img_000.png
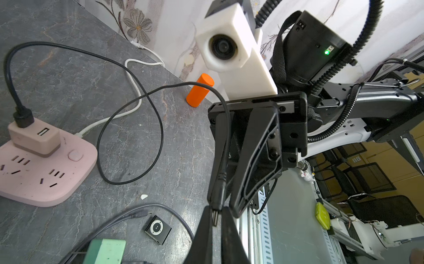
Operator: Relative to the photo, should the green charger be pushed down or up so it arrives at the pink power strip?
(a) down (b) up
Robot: b
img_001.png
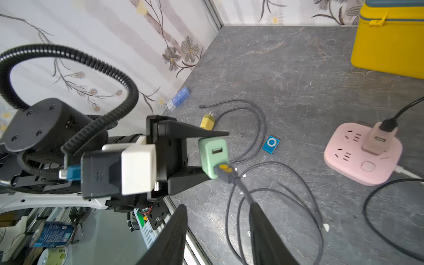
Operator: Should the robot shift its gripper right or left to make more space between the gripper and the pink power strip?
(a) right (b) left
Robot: b
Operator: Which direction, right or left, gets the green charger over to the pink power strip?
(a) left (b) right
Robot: b
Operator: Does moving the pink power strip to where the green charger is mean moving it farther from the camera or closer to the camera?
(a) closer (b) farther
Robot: a
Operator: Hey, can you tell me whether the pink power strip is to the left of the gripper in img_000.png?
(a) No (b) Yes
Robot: b
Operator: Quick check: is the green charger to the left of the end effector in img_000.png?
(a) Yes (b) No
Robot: a
